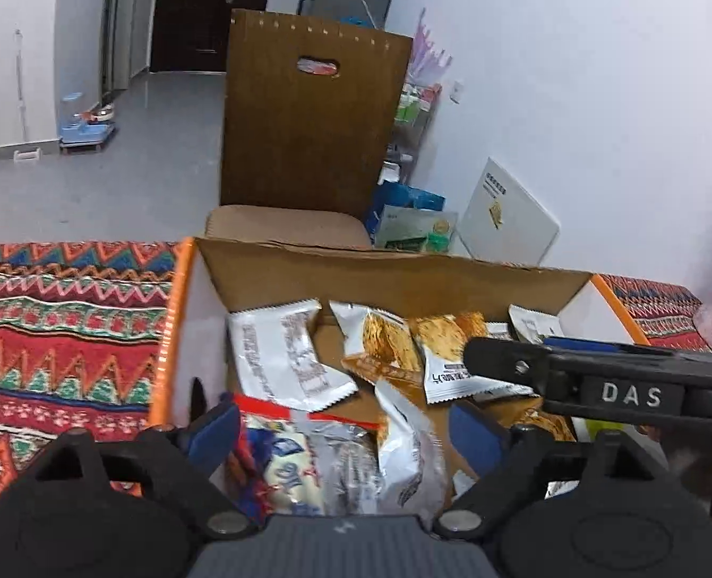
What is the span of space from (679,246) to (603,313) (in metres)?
0.57

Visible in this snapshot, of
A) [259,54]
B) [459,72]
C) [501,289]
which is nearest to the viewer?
[501,289]

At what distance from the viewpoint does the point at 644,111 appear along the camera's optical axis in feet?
2.20

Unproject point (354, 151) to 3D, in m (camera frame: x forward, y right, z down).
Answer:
(0.868, -0.003, -0.312)

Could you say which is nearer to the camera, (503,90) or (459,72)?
(503,90)

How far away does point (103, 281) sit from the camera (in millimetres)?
260

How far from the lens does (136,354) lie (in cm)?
22.3

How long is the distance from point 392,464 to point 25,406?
21.6 cm

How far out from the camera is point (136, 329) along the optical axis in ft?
0.78

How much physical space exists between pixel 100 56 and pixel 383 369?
320.0cm

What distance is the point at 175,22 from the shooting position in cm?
308.6

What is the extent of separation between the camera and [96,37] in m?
1.93

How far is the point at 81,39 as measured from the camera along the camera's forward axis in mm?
1708

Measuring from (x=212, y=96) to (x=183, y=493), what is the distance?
3.53 meters

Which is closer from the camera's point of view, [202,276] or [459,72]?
[202,276]

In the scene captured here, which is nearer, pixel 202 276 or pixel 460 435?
pixel 460 435

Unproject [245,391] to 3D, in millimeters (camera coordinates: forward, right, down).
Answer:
(217, -64, 59)

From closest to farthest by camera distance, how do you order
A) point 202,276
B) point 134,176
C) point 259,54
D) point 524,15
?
point 202,276
point 259,54
point 524,15
point 134,176

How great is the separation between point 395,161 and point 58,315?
176.2 centimetres

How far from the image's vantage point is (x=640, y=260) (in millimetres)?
723

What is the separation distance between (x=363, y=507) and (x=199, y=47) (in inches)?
175.24

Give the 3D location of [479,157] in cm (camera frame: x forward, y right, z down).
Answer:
(133.4, 44.4, -47.7)

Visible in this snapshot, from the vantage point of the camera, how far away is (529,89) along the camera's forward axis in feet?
3.47
